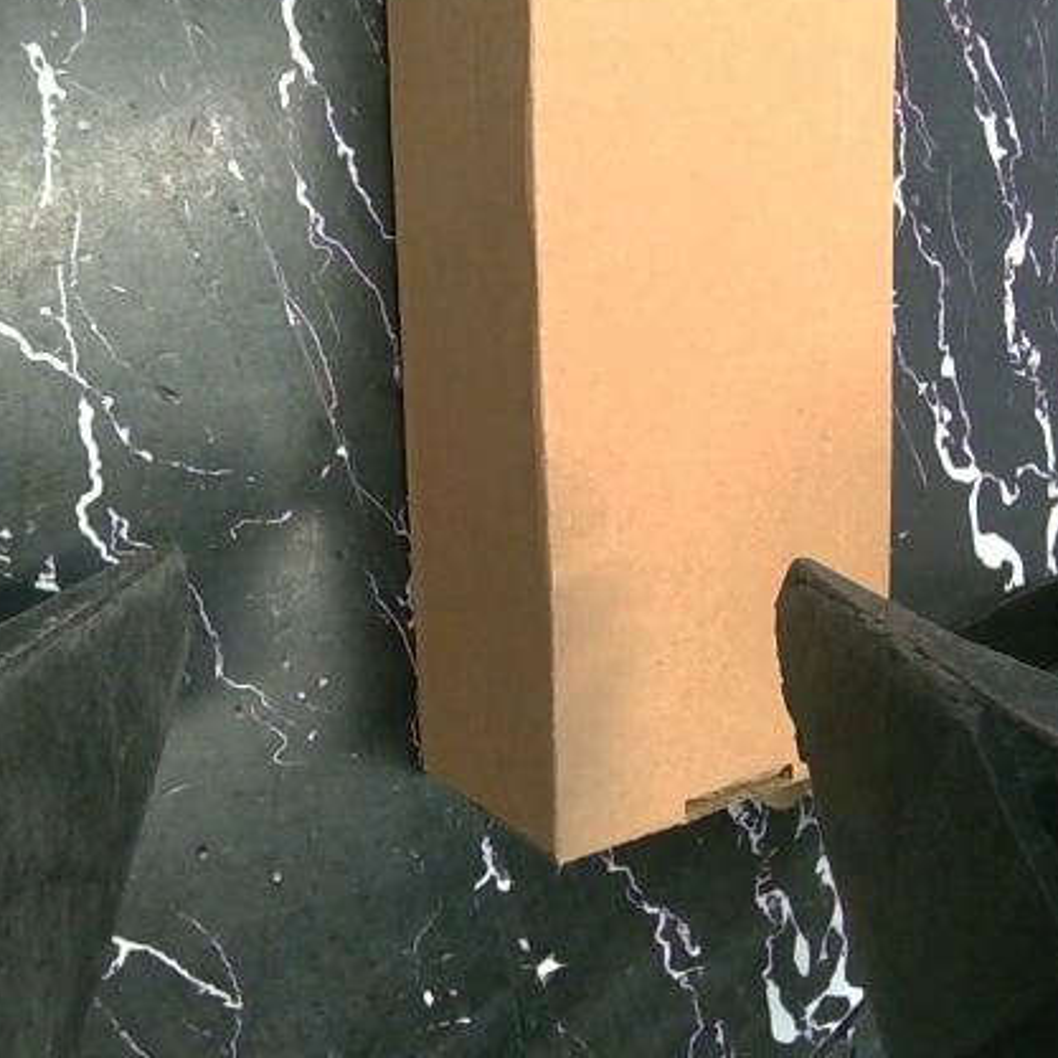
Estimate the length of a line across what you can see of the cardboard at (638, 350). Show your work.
True span: about 10.4 cm
Opposite edges: (404, 350), (889, 350)
Span in the image = 889 - 404 = 485 px
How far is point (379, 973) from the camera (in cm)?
21.9
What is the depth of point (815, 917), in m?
0.30
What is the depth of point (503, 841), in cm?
23.5
